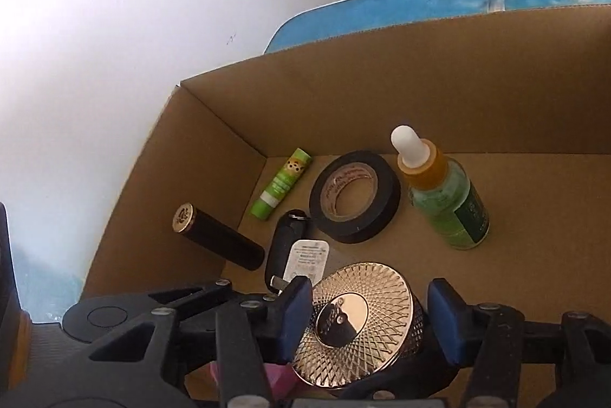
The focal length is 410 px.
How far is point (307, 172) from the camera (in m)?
0.33
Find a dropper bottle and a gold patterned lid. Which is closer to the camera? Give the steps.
Dropper bottle: pixel (442, 190), depth ~ 19.2 cm
Gold patterned lid: pixel (366, 317), depth ~ 13.4 cm
Compare the depths: 13.4 < 19.2
Closer to the camera: gold patterned lid
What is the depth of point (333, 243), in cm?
28.7
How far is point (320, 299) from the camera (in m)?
0.15
